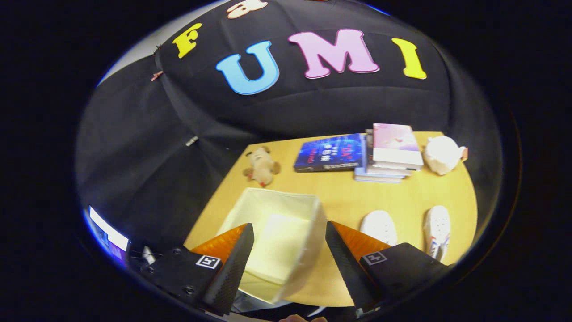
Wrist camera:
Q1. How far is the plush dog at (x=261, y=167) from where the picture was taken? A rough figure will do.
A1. 62cm

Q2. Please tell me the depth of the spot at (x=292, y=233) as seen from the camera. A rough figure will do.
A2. 39cm

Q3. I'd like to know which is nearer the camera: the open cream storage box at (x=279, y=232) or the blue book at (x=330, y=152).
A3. the open cream storage box

